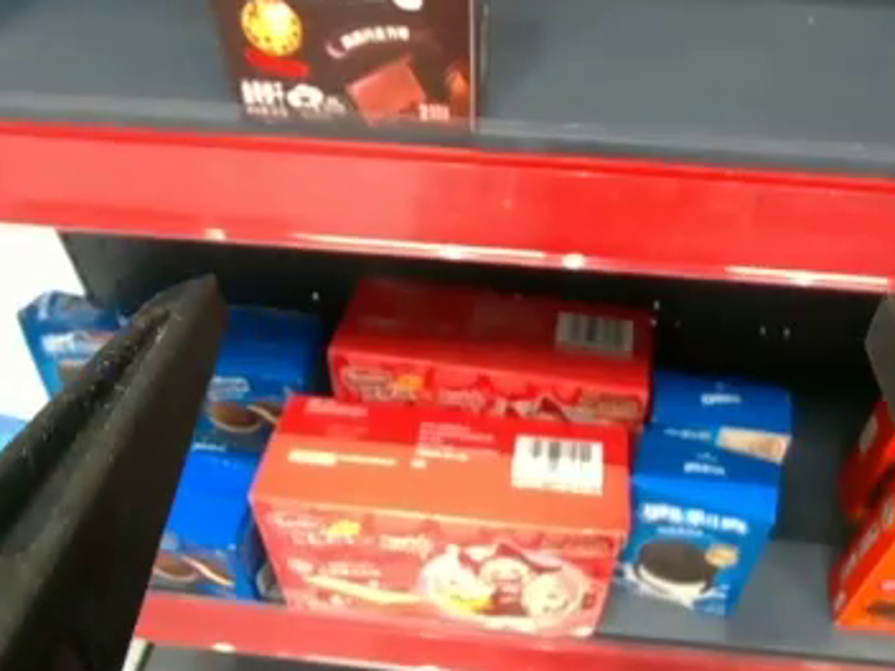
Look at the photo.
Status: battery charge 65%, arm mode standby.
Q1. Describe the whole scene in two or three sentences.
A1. Packaged snacks stand on dark grey shelves with red front edges, with red boxes in the middle and blue packages on either side. A dark brown box sits on the shelf above. Dark gripper fingers show at the left and right edges of the view.

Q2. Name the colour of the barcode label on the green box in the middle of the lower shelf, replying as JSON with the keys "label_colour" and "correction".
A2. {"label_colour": "white", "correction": "The box in the middle of the lower shelf is red, not green."}

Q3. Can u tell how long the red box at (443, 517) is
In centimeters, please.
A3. 22.9 centimetres.

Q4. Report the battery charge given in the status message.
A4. 65%

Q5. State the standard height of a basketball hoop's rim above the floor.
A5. A standard basketball rim is 10 feet, or about 3.05 metres, above the floor.

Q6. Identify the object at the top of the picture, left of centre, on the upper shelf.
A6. It is a dark brown snack box with a picture of a brown square on its front.

